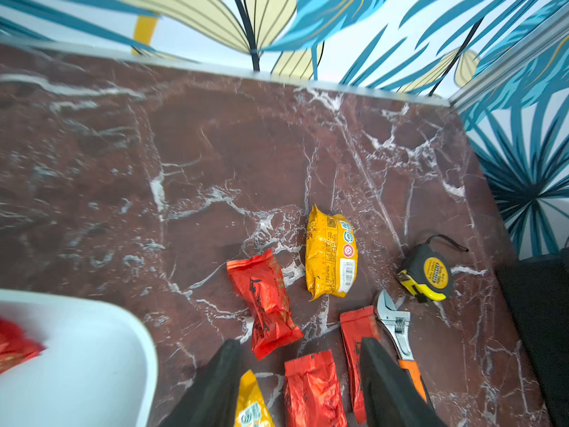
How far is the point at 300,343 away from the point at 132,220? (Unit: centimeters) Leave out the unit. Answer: 21.7
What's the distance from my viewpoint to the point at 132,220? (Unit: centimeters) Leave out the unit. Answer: 25.0
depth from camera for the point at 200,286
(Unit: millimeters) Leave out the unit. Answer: 253
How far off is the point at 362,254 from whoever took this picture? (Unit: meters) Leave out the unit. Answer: 0.336
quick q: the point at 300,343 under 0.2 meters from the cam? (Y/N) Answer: N
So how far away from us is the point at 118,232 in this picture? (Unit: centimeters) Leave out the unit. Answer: 24.3
